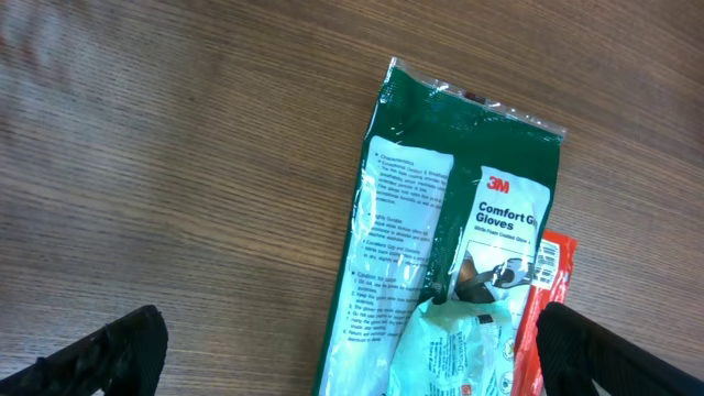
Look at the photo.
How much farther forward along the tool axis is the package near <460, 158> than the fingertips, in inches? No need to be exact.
About 5in, forward only.
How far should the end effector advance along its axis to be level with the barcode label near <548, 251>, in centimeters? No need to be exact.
It's 13cm.
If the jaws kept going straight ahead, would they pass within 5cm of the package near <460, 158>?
No.
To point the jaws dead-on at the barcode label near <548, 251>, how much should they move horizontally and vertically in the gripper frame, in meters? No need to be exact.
The gripper should go 0.13m right and 0.06m down.
